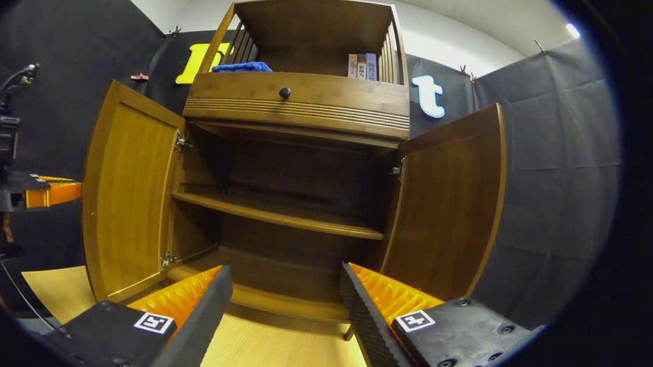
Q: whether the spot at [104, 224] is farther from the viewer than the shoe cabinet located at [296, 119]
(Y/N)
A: N
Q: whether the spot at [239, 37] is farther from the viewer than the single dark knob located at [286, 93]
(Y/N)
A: Y
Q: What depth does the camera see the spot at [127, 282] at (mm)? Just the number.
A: 321
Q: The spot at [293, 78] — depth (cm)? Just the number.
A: 48.4
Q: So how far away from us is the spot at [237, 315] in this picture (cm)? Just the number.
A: 51.3
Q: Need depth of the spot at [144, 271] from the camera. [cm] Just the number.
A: 38.8
